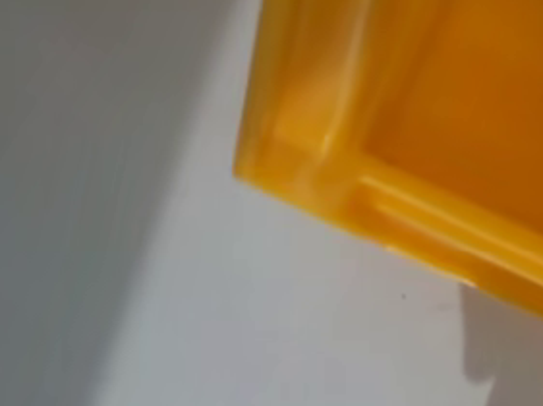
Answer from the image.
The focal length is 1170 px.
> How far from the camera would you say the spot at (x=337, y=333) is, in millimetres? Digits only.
198
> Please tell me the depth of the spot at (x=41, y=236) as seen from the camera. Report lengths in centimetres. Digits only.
20.3
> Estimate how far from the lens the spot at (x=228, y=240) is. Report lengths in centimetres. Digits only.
20.0
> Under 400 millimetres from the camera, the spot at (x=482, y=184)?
yes
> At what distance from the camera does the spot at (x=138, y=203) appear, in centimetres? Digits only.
20.2
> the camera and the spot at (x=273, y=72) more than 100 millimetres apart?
yes
